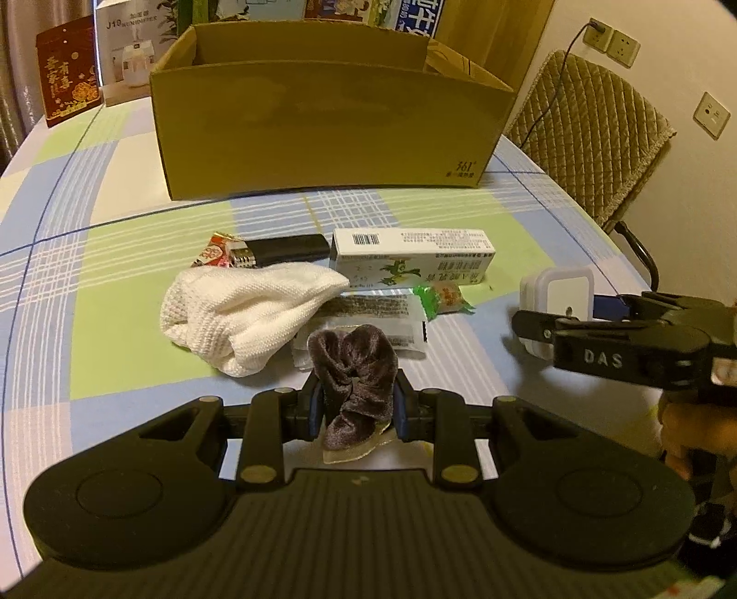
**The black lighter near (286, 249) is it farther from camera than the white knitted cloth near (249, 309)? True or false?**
True

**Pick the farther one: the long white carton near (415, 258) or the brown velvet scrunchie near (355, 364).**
The long white carton

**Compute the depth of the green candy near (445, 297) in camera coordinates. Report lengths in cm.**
24.5 cm

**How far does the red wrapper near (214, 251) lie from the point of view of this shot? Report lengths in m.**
0.235 m

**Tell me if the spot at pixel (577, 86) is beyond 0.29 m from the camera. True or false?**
True

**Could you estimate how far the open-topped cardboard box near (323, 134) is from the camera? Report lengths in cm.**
27.1 cm

